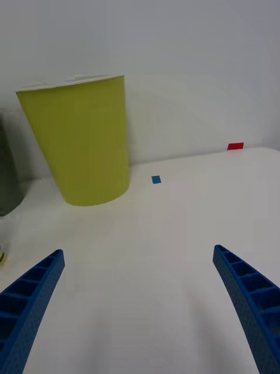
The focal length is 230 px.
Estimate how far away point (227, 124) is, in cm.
59.9
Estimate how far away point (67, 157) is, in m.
0.410
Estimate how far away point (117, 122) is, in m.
0.416
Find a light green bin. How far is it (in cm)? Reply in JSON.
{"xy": [81, 145], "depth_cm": 39.9}
